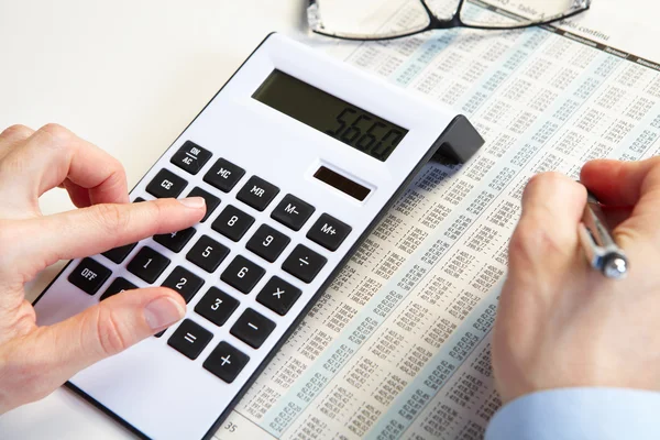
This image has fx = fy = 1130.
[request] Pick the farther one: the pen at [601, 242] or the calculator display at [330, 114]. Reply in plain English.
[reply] Measured from the camera, the farther of the pen at [601, 242] and the calculator display at [330, 114] is the calculator display.
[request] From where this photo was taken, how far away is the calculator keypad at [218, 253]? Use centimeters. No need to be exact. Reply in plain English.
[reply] Along the camera's viewing axis, the calculator keypad at [218, 253] is 56 centimeters out.
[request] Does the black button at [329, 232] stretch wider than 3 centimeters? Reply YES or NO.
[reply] NO
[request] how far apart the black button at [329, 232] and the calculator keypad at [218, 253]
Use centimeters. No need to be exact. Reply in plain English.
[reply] In the real scene, the black button at [329, 232] and the calculator keypad at [218, 253] are separated by 6 centimeters, point to point.
